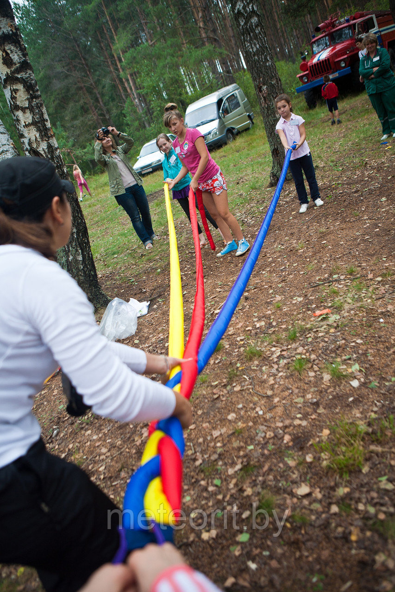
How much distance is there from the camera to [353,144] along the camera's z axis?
9289 millimetres

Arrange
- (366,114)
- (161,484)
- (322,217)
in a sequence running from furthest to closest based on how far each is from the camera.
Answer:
(366,114) → (322,217) → (161,484)

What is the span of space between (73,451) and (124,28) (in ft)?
123

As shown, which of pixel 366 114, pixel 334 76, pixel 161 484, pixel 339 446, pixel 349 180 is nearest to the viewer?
pixel 161 484

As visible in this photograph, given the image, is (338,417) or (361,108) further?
(361,108)

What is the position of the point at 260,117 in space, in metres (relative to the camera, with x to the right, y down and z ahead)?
(3.38, -9.50, 20.66)

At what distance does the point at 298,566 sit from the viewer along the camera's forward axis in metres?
1.80

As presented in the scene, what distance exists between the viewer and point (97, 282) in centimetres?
536

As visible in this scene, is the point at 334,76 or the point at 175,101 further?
the point at 175,101

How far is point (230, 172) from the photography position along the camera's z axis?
1193 cm

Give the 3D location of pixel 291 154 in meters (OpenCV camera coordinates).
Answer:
(1.40, -2.11, 5.80)

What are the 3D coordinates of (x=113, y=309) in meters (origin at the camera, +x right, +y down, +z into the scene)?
(-1.03, 0.16, 4.78)

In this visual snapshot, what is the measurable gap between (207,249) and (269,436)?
4.21 meters

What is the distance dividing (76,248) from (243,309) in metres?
2.40

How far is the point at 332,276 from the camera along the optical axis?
4.30 meters

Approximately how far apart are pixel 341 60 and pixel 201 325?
15727mm

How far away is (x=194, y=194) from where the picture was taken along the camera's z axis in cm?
531

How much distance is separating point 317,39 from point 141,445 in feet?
59.3

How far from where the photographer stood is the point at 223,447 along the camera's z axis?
8.75ft

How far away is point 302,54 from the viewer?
48.9 feet

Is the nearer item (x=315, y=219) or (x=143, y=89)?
(x=315, y=219)

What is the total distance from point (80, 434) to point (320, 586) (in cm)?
230

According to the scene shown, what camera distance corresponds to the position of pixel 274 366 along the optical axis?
325 cm
